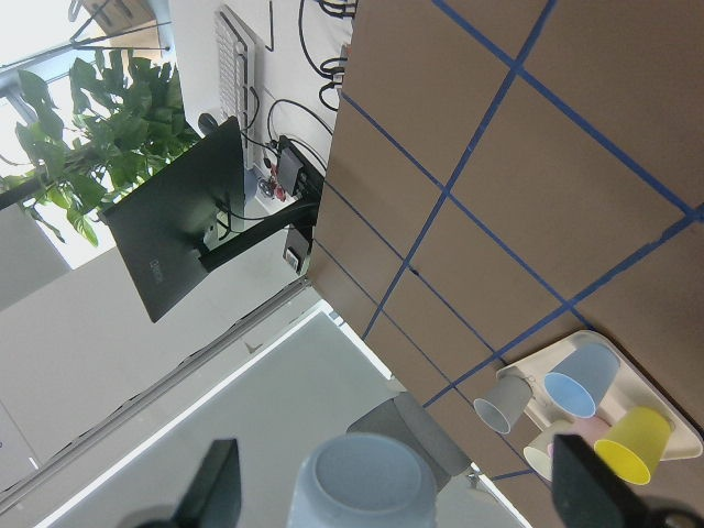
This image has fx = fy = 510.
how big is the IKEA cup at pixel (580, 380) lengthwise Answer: Taking its longest dimension, the IKEA cup at pixel (580, 380) measures about 10.3 cm.
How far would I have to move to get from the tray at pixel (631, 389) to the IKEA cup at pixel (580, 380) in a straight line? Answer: Going straight from the tray at pixel (631, 389) to the IKEA cup at pixel (580, 380) covers 10.9 cm.
